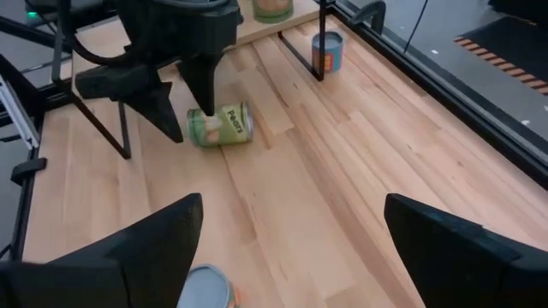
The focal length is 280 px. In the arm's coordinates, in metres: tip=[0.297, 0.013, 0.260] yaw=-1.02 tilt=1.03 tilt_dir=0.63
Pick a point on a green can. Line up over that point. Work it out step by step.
Green can: pixel (225, 128)
Where the gripper would land: below the picture
Offset right in the picture ≈ -0.115 m
Offset up in the picture ≈ 0.262 m
Picture right, in the arm's axes = (cos(yaw), sin(yaw)) = (cos(-1.02), sin(-1.02)) = (0.523, -0.852)
Picture up, in the arm's axes = (-sin(yaw), cos(yaw)) = (0.852, 0.523)
Move = offset right × picture right + offset up × picture up = -0.115 × (0.523, -0.852) + 0.262 × (0.852, 0.523) = (0.163, 0.235) m
Goal = tip + move = (0.297, 0.013) + (0.163, 0.235) = (0.460, 0.248) m
Length of the move = √(0.163² + 0.235²) = 0.286 m
Lined up before the move (within 0.02 m)? 0.286 ≥ 0.02, so no
